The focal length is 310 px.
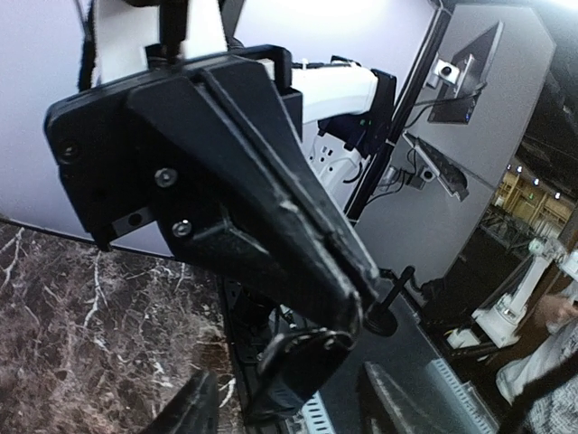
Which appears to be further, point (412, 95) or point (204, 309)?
point (412, 95)

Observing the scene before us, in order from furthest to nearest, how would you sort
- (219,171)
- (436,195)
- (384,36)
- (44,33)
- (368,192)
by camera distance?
(436,195) > (368,192) > (384,36) > (44,33) > (219,171)

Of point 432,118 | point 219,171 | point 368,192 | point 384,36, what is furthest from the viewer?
point 432,118

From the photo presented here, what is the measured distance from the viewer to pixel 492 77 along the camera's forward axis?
0.884 meters

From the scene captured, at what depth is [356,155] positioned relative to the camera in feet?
1.323

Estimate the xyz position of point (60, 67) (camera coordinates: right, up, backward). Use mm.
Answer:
(-397, 271, -413)

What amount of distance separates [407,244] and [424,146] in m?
0.586

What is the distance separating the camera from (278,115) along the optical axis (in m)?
0.080

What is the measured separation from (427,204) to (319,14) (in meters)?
0.797

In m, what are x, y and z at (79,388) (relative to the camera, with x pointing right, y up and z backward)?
(-0.246, -0.207, -0.283)

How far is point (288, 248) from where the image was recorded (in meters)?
0.064

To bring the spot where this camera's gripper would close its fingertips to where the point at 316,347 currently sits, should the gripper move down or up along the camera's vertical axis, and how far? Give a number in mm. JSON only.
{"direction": "up", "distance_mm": 22}

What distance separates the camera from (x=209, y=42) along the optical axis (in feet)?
0.338

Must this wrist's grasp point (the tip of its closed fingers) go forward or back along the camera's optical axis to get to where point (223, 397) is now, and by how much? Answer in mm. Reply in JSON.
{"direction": "forward", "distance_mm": 275}

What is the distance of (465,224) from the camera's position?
3.936 ft

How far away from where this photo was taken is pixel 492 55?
1.351 feet

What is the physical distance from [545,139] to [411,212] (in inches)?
179.87

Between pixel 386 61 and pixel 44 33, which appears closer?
pixel 44 33

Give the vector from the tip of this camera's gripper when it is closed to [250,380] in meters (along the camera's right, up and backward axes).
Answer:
(-0.048, -0.182, -0.317)

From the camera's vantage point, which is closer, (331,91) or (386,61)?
(331,91)

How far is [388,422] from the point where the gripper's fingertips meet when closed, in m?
0.037

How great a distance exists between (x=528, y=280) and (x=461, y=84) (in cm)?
62.4

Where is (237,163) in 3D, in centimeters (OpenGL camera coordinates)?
(-1.0, 1.3, -7.0)

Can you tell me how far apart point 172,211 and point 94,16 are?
77 millimetres

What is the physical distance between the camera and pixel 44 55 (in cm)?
39.1

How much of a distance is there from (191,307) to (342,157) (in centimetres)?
34.3

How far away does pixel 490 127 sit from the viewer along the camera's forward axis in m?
0.994
